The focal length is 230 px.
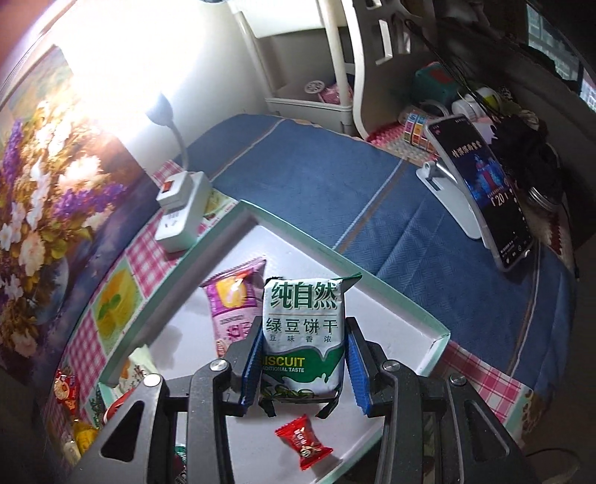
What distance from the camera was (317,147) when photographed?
0.295 m

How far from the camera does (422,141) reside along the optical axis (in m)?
0.253

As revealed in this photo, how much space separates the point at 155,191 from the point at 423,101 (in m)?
0.485

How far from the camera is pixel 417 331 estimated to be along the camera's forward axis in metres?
0.165

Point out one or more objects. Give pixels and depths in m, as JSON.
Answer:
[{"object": "white power strip", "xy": [183, 209], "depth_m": 0.249}, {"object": "red candy", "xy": [303, 442], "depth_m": 0.129}, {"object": "stand", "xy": [452, 203], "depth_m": 0.210}, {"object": "purple packet", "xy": [235, 302], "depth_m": 0.167}, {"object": "green-and-white biscuit packet", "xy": [304, 335], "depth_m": 0.104}]

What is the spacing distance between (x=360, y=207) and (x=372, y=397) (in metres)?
0.202

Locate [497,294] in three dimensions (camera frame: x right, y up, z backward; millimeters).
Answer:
(188, -31, -158)

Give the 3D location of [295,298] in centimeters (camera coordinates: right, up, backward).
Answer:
(-0.3, -1.8, -11.1)

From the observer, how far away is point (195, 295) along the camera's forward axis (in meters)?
0.223

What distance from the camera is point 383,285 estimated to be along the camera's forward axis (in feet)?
0.531

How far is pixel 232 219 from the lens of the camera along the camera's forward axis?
23.5cm

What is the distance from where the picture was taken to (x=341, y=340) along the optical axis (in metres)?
0.102

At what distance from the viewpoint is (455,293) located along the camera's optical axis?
0.171 meters

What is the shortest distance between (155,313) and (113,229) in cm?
18.9

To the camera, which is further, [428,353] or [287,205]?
[287,205]

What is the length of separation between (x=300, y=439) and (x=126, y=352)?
211 millimetres

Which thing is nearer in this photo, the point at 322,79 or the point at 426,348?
the point at 426,348

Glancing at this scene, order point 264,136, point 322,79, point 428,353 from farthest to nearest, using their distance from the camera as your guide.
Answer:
point 322,79, point 264,136, point 428,353
